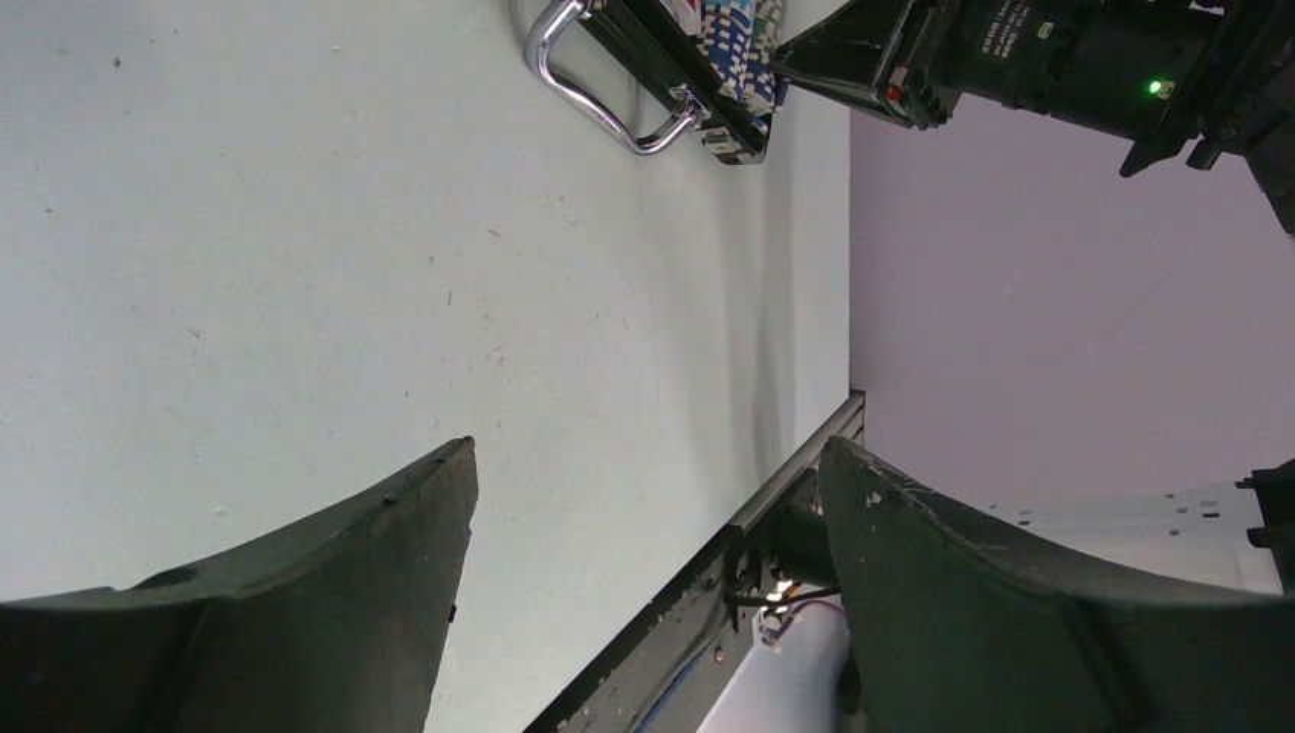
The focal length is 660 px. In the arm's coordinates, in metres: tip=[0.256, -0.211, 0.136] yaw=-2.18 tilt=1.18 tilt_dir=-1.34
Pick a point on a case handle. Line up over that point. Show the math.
Case handle: at (594, 104)
Going straight down, the gripper lands at: (313, 402)
Gap right in the image ≈ 0.145 m
Gap up in the image ≈ 0.128 m
Image right, in the arm's axes = (cos(yaw), sin(yaw)) = (cos(-2.18), sin(-2.18)) = (-0.572, -0.820)
Image up, in the arm's axes = (-sin(yaw), cos(yaw)) = (0.820, -0.572)
Move = gap right * image right + gap up * image up = 0.145 * (-0.572, -0.820) + 0.128 * (0.820, -0.572) = (0.022, -0.192) m
Target = tip + move = (0.256, -0.211) + (0.022, -0.192) = (0.278, -0.403) m
Distance to move = sqrt(0.022^2 + (-0.192)^2) = 0.193 m
Lined up before moving (within 0.02 m)? 0.193 >= 0.02, so no
